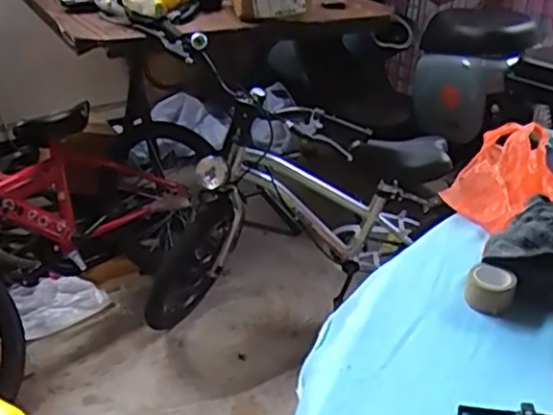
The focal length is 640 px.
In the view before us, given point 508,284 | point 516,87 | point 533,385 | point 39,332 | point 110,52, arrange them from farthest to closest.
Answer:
point 516,87, point 39,332, point 110,52, point 508,284, point 533,385

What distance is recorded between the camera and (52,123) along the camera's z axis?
1.925 m

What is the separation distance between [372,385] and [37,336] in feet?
5.210

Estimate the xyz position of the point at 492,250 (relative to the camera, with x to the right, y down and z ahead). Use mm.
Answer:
(184, 36, 550)

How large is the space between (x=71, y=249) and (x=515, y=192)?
144.1cm

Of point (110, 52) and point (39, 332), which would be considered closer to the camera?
point (110, 52)

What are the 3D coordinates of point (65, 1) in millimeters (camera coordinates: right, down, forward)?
(-584, -571, 1780)

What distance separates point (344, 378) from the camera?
46.3 cm

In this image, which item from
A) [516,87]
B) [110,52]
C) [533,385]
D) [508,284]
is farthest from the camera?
[516,87]

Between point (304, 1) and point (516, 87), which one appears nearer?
point (304, 1)

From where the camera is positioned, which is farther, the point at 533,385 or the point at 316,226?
the point at 316,226

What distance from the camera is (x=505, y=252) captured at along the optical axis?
21.38 inches

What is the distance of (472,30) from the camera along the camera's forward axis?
7.048ft

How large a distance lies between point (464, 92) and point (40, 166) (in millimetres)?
1326

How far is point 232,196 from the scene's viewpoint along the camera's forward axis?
1.620 meters

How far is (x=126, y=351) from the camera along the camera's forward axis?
1.723 m

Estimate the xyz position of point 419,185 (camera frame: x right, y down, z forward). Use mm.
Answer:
(349, -53, 1575)

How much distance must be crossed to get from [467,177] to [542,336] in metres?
0.235

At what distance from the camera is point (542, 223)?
55.8 cm

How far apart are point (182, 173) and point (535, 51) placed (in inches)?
60.92

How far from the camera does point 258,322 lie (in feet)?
6.067

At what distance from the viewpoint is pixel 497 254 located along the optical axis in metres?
0.545

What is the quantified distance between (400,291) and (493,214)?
0.524ft
